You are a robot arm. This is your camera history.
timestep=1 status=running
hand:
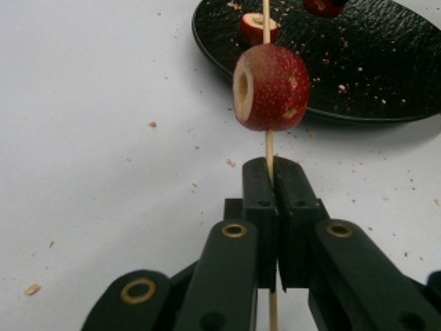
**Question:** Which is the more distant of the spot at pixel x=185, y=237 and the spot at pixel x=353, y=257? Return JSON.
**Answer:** {"value": "spot at pixel x=185, y=237"}

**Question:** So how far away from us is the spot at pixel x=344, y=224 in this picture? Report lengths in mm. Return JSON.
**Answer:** {"value_mm": 70}

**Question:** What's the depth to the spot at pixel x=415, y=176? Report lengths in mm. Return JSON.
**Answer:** {"value_mm": 169}

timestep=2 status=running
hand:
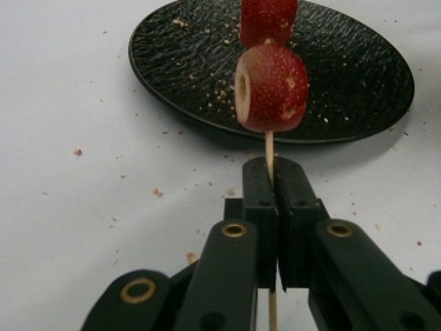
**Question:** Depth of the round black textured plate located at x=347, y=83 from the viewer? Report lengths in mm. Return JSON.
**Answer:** {"value_mm": 220}

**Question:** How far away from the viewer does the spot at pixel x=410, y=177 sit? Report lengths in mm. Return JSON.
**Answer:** {"value_mm": 175}

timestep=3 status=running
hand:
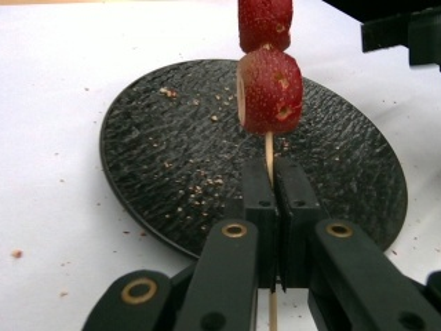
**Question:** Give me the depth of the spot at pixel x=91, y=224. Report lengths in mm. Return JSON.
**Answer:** {"value_mm": 168}

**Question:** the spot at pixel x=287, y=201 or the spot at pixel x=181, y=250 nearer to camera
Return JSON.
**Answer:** {"value": "spot at pixel x=287, y=201"}

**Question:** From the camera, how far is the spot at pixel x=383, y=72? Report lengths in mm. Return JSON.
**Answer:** {"value_mm": 376}

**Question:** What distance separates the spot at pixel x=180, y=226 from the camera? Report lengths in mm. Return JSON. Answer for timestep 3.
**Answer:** {"value_mm": 152}

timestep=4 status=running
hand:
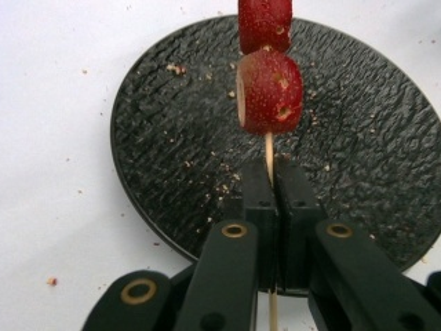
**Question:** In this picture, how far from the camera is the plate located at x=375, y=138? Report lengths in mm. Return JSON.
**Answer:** {"value_mm": 193}

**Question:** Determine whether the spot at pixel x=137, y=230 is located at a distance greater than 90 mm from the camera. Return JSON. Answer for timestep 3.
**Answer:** {"value": true}

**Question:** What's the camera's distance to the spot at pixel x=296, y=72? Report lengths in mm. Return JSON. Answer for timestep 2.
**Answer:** {"value_mm": 80}

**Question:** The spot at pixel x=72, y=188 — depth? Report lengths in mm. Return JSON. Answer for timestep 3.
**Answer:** {"value_mm": 182}

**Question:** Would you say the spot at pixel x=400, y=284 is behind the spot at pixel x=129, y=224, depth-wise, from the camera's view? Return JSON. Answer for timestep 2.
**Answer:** {"value": false}

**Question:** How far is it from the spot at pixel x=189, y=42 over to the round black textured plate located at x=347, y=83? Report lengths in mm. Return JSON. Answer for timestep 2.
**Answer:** {"value_mm": 128}

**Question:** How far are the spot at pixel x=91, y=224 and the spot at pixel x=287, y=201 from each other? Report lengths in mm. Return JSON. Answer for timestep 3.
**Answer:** {"value_mm": 129}

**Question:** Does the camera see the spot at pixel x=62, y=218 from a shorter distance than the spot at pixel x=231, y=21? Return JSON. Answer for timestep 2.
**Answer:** {"value": true}

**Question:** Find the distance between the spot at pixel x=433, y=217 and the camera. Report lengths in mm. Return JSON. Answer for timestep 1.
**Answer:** {"value_mm": 152}

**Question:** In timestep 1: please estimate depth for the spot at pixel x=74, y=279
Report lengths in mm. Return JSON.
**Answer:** {"value_mm": 126}

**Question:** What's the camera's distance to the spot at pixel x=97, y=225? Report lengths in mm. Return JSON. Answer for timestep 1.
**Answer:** {"value_mm": 142}

